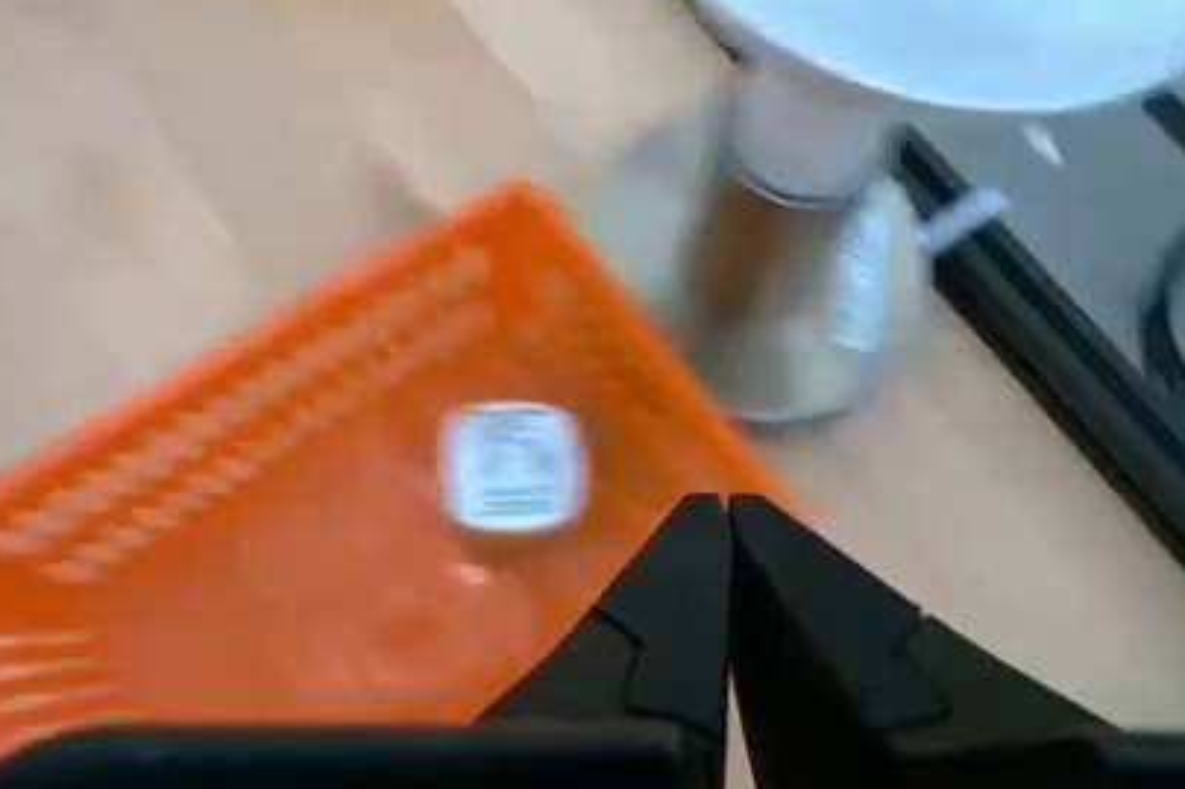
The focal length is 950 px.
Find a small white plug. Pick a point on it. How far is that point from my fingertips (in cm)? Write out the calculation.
Where the fingertips would meet: pixel (715, 529), depth ≈ 10.9 cm
Small white plug: pixel (508, 470), depth ≈ 21.2 cm
Forward = object depth − fingertip depth = 21.2 − 10.9 = 10.3 cm
Right of the fingertips ≈ -3.6 cm
Down from the fingertips ≈ 0.5 cm
Distance = √(forward² + right² + down²) = √(10.3² + (-3.6)² + 0.5²) = 10.9 cm
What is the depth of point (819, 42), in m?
0.112
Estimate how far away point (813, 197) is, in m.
0.200
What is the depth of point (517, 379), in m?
0.255
